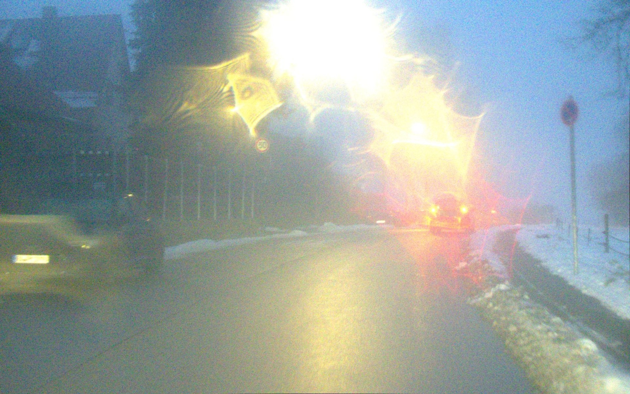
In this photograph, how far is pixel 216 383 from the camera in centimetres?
864

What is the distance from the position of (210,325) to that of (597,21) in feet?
19.2

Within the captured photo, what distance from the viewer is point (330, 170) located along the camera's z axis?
6473 cm

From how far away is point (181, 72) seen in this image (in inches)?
1685

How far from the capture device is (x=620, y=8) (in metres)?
13.6

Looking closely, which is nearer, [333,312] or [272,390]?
[272,390]

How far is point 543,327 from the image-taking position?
422 inches

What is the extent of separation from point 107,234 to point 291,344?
21.1 feet

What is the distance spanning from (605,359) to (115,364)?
4019mm

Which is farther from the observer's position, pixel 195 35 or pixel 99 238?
pixel 195 35

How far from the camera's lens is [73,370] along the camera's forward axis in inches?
365

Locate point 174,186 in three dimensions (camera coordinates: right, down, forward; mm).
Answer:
(-4169, -195, 33931)

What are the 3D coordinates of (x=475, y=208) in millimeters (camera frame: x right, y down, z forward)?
(6755, 656, 46753)

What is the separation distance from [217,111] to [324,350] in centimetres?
3249

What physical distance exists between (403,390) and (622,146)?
371 inches

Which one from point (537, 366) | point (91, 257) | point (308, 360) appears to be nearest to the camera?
point (537, 366)

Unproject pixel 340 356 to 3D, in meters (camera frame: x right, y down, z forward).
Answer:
(0.24, 1.45, 10.07)

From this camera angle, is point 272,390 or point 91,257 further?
point 91,257

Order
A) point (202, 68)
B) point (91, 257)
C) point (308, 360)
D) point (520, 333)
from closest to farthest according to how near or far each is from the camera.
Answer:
point (308, 360), point (520, 333), point (91, 257), point (202, 68)

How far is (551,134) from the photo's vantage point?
17.0 meters

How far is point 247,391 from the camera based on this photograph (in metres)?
8.23

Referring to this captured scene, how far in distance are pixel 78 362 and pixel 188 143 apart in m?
33.5

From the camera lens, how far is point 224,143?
44.3 meters
